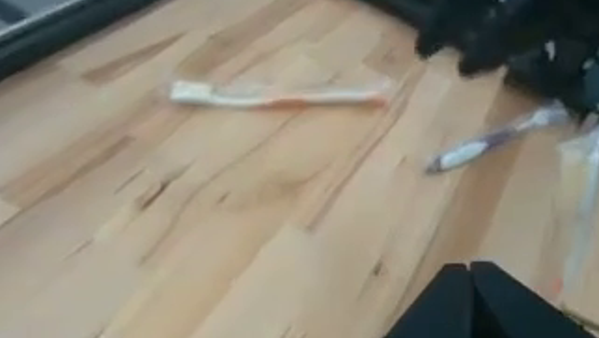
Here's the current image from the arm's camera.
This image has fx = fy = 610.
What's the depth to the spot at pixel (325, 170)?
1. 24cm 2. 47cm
2.
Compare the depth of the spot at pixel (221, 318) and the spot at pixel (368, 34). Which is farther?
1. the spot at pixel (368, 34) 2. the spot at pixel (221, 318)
1.
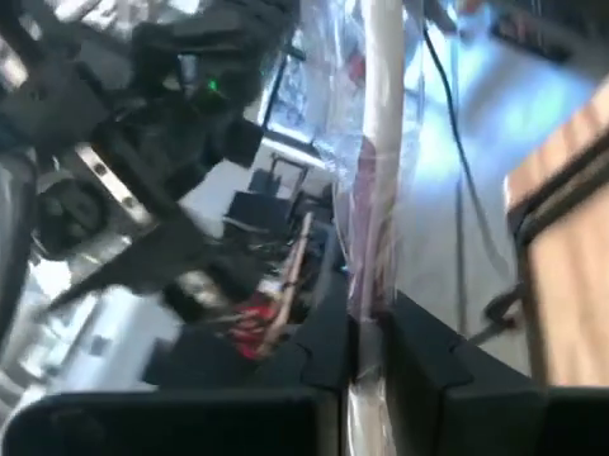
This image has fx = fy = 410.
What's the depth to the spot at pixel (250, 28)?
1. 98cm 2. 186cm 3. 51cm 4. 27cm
4.
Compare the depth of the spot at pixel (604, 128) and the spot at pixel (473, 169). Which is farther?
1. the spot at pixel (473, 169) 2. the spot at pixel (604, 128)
1.
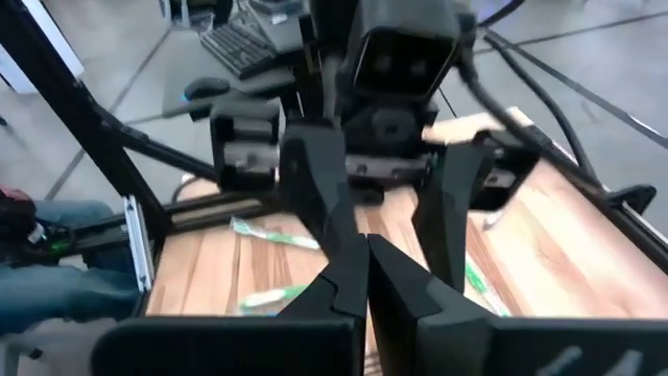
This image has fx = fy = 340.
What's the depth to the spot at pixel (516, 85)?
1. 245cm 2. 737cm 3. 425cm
1.
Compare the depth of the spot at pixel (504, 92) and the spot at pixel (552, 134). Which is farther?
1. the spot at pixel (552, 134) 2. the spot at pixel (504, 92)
2.
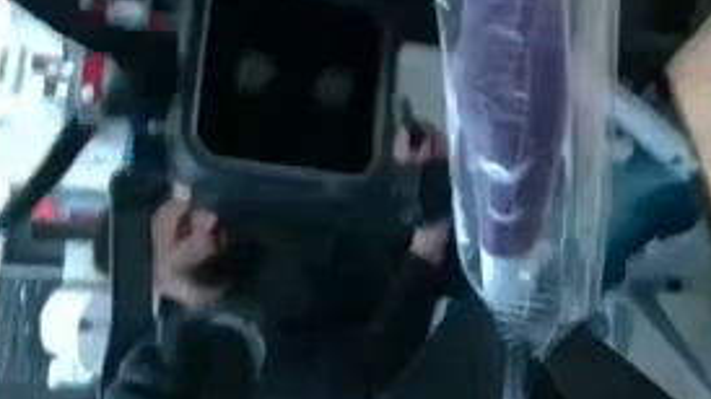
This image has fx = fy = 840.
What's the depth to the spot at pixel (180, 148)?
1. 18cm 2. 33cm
1.
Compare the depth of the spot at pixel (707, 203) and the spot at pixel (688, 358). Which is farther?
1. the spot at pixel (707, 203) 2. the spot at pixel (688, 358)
2.
